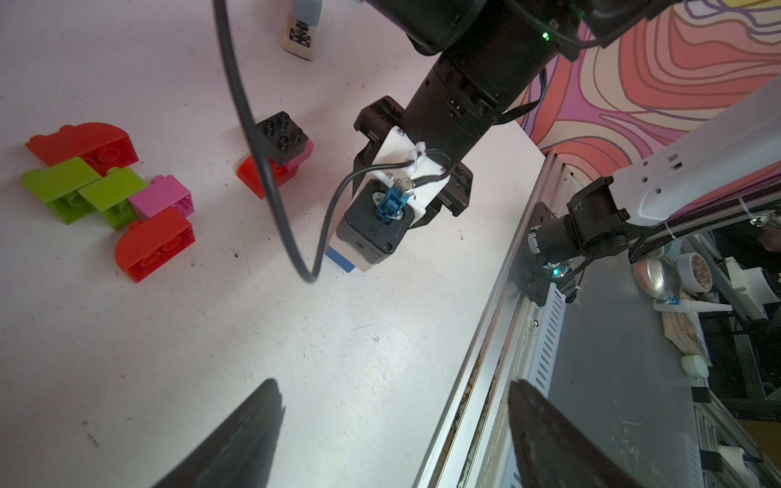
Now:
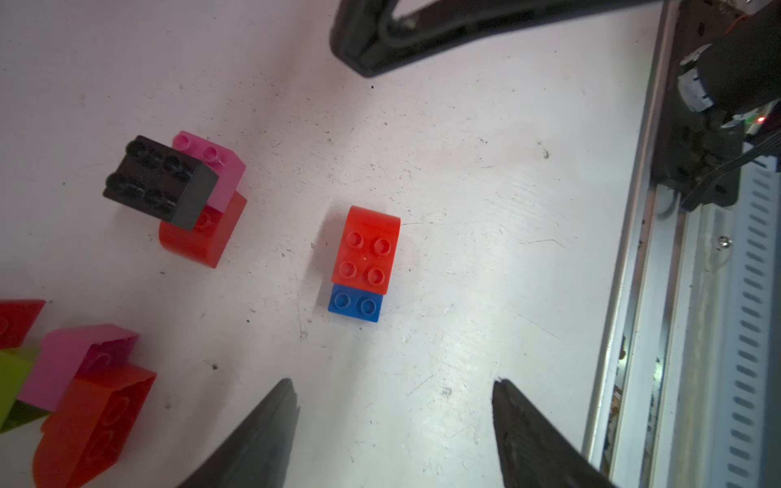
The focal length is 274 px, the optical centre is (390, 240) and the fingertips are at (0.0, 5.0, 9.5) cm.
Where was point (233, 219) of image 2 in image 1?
[286, 179]
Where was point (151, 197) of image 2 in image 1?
[276, 140]
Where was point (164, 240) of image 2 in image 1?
[245, 167]
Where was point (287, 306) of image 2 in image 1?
[297, 243]
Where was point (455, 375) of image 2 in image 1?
[383, 330]
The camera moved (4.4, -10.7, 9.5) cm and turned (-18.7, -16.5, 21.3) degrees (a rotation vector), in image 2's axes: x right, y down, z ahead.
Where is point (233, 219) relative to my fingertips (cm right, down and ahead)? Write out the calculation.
In image 1: (286, 179)
Lens distortion: small
Without the rotation = (286, 179) rotated by (18.7, 16.5, -21.3) degrees = (330, 116)
Disparity in y = 116 − 219 = -103 px
Pixels from centre = 116 − 240 = -124 px
Depth = (focal length × move down − pixels from centre × move ahead) / disparity = (274 × (-10.7) − (-124) × 9.5) / (-103) = (-2931.8 − (-1178)) / (-103) = -1753.8 / (-103) = 17.0 cm
Right of the camera = (x − centre x) × depth / focal length = (233 − 390) × 17.0 / 274 = -9.7 cm
Down from the camera = (y − centre y) × depth / focal length = (219 − 240) × 17.0 / 274 = -1.3 cm
From the fingertips = (right, down, depth) − fingertips = (-9.7, -1.3, 17.0) − (0.0, 5.0, 9.5) = (-9.7, -6.3, 7.5) cm
Would closing now pinch that exact spot? no
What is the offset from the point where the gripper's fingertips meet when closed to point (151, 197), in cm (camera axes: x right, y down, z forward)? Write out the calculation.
In image 1: (276, 140)
Lens distortion: small
Without the rotation = (276, 140) rotated by (18.7, 16.5, -21.3) degrees = (303, 80)
Disparity in x = 303 − 151 = 152 px
Pixels from centre = 303 − 390 = -87 px
Depth = (focal length × move right − pixels from centre × move ahead) / disparity = (274 × 4.4 − (-87) × 9.5) / 152 = (1205.6 − (-826.5)) / 152 = 2032.1 / 152 = 13.4 cm
Right of the camera ≈ -11.8 cm
Down from the camera ≈ -2.0 cm
From the fingertips = (right, down, depth) − fingertips = (-11.8, -2.0, 13.4) − (0.0, 5.0, 9.5) = (-11.8, -7.0, 3.9) cm
Would closing now pinch that exact spot? no
